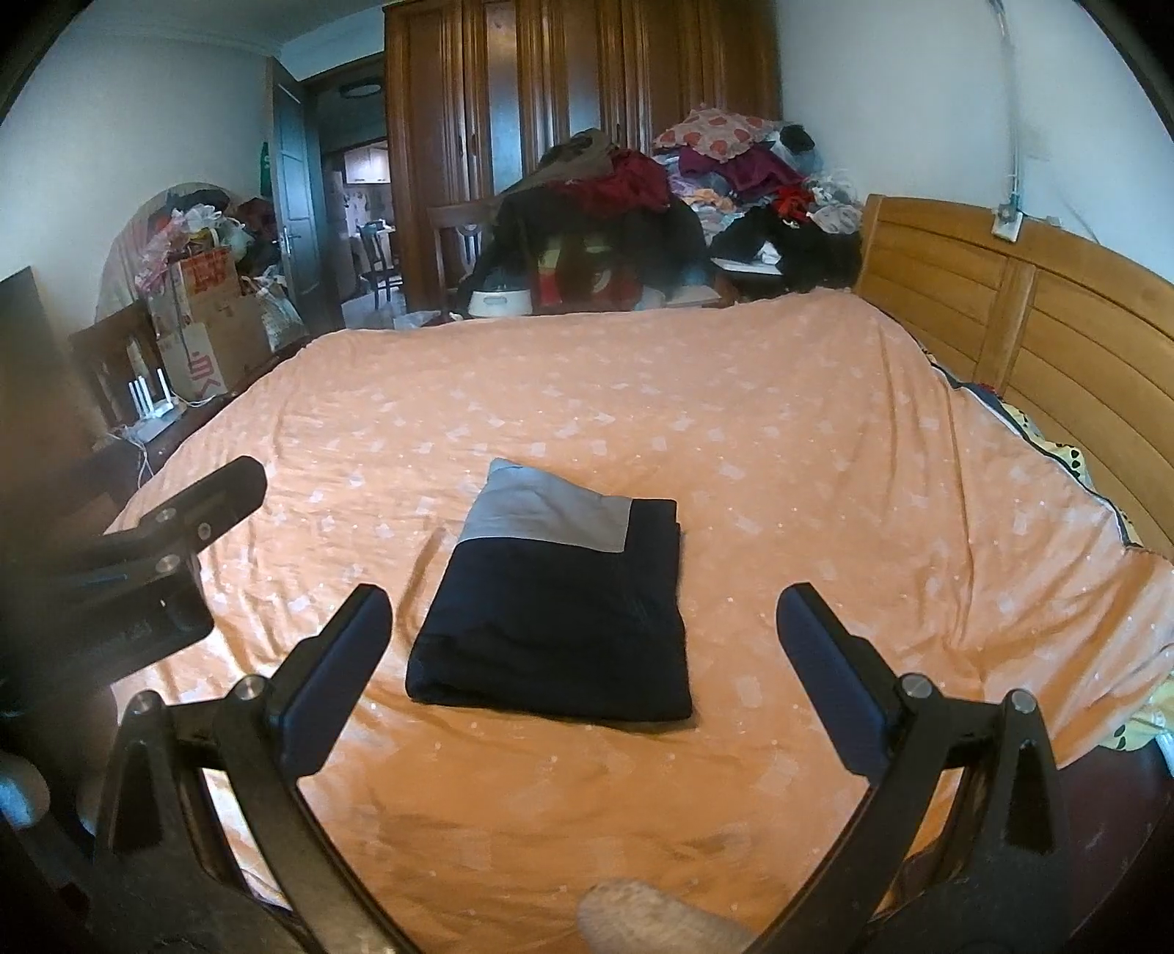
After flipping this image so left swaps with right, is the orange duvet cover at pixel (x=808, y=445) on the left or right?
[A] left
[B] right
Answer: A
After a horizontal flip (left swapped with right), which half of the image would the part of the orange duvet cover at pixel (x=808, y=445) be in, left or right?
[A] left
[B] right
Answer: A
